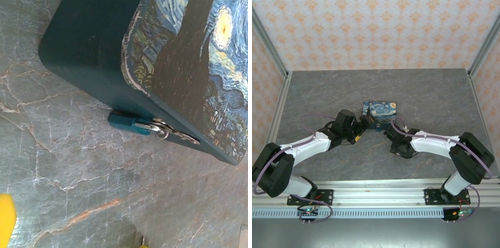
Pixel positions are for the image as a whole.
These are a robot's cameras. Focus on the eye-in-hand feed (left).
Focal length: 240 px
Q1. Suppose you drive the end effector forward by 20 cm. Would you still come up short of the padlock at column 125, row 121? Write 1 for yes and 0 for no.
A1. 0

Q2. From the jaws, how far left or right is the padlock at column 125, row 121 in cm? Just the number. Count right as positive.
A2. -0.7

